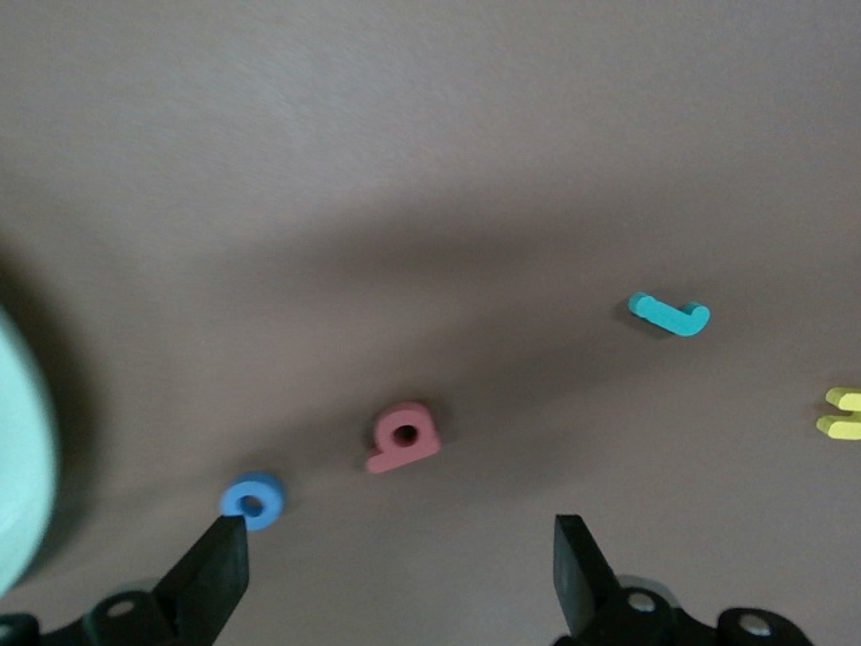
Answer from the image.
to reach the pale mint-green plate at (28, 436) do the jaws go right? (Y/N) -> N.
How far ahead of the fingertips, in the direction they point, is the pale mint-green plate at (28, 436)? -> Something like 28 mm.
